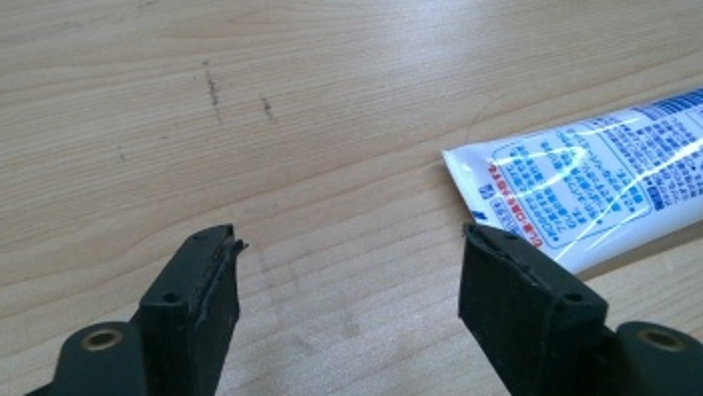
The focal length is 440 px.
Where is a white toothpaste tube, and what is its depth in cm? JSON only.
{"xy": [595, 185], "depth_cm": 14.3}
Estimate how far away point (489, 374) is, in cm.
13.3
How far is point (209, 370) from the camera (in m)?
0.08
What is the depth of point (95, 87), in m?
0.20
